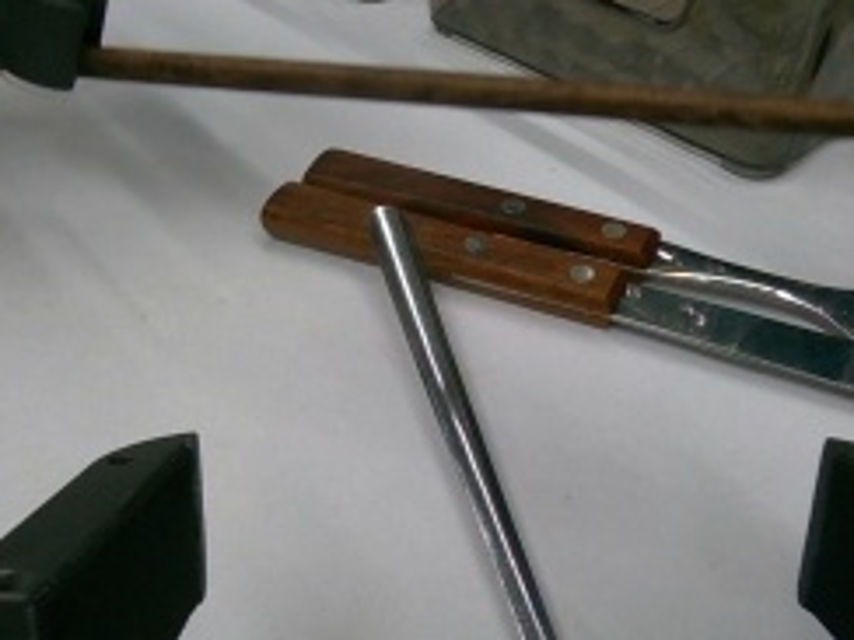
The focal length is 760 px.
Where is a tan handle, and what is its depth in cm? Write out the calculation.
Pixel: (439, 197)
Edges: (311, 165), (651, 248)
Size in pixels = sqrt((651 - 311)**2 + (248 - 165)**2) = 350 px
Real size ~ 9.5 cm
Depth = focal length * real size / size in pixels = 760 * 9.5 / 350 = 20.6 cm
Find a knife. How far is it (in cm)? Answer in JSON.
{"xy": [568, 285], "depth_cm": 17.6}
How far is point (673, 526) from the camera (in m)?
0.144
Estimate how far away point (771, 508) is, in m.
0.145
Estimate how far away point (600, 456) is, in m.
0.155
